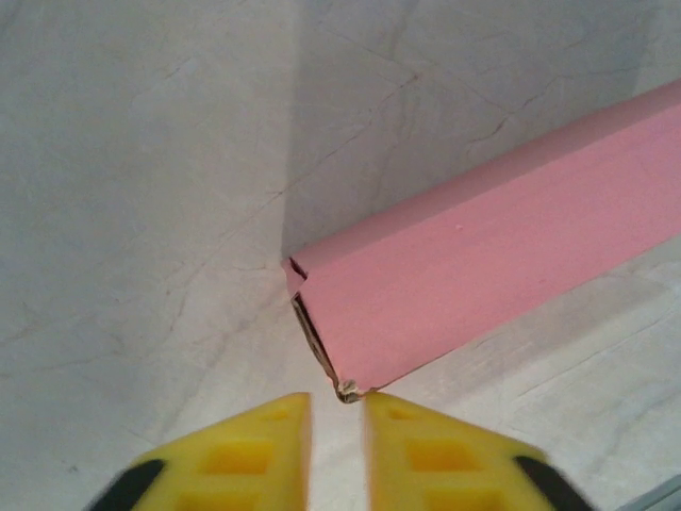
farther from viewpoint the surface at (578, 362) vs the surface at (154, 58)	The surface at (578, 362)
dist the surface at (339, 419) to the surface at (613, 417)	16.3 cm
the surface at (54, 220) distance from viewpoint	20.4 cm
the surface at (537, 360) depth	23.7 cm
nearest to cam (the surface at (613, 417)|the surface at (123, 456))	The surface at (123, 456)
depth to the surface at (339, 419)	22.4 cm
